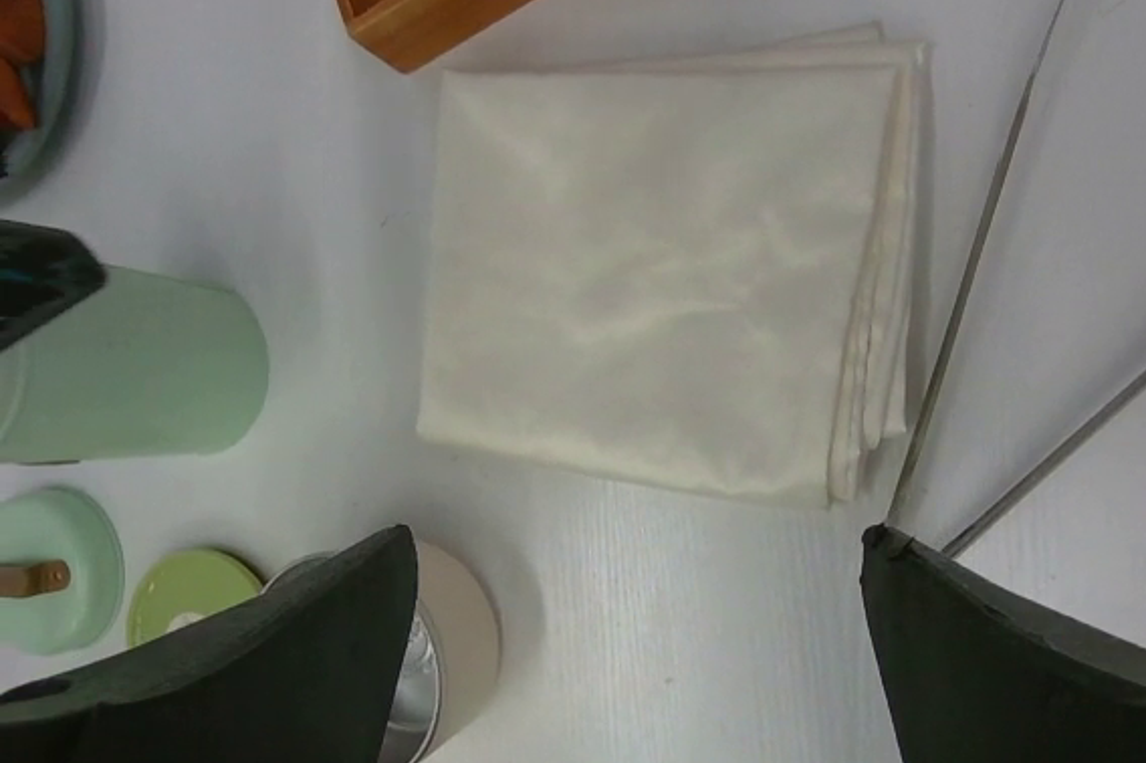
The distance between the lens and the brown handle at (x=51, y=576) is 48.1 centimeters.
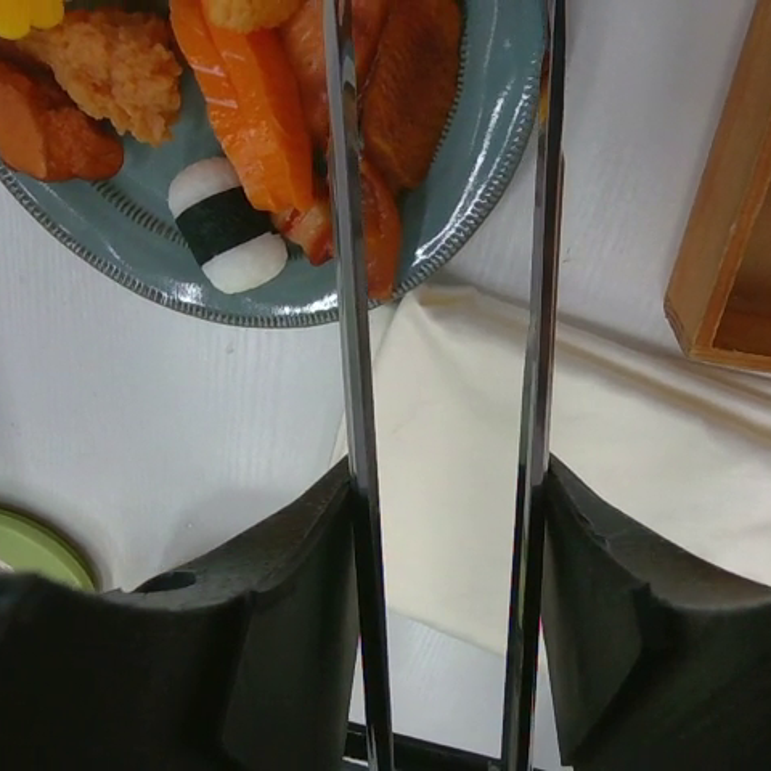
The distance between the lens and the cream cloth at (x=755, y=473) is 27.1 centimeters.
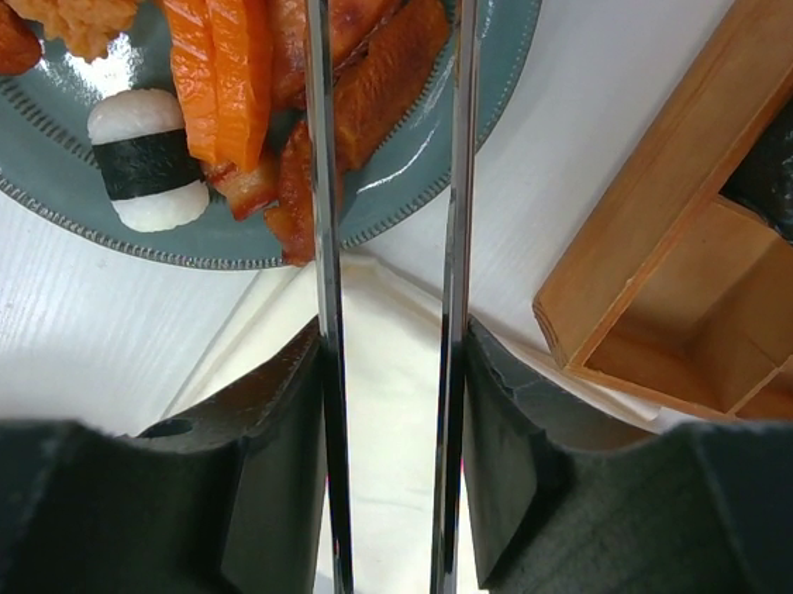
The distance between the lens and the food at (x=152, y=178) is 18.1 centimeters.
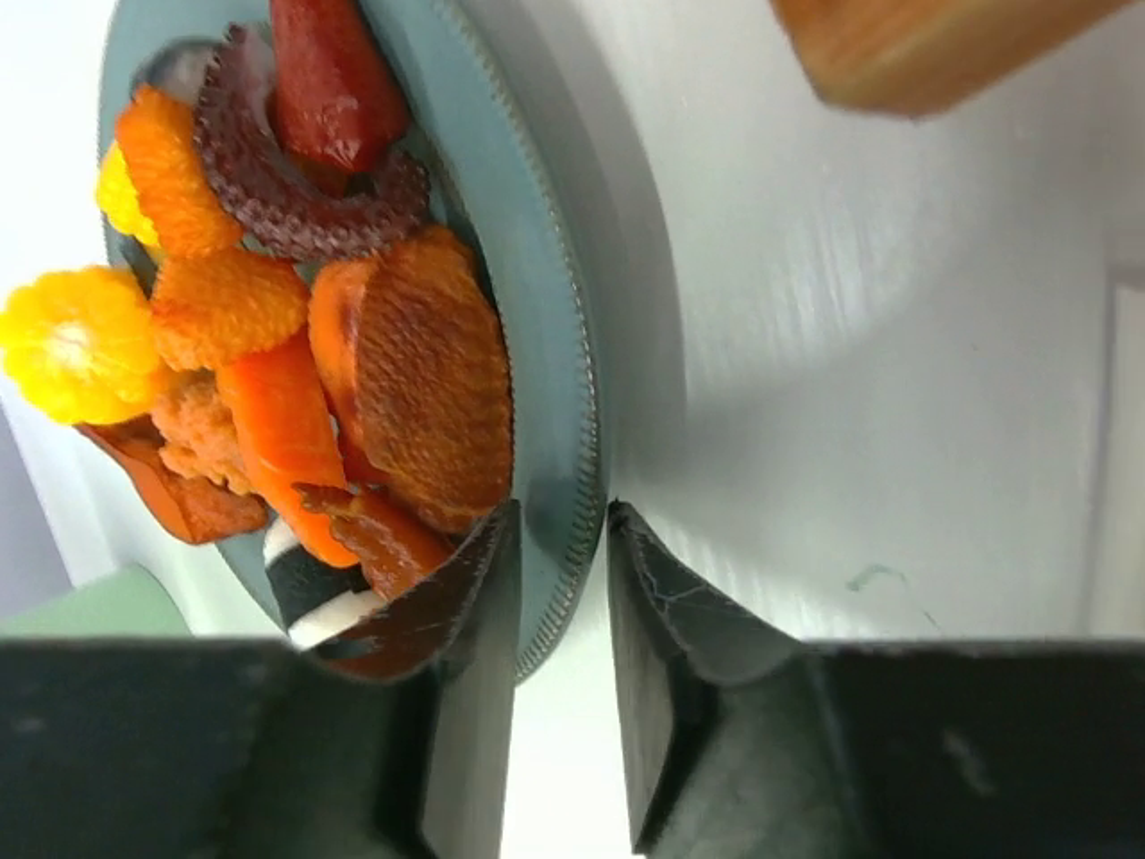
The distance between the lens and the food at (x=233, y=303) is 15.3 centimeters.
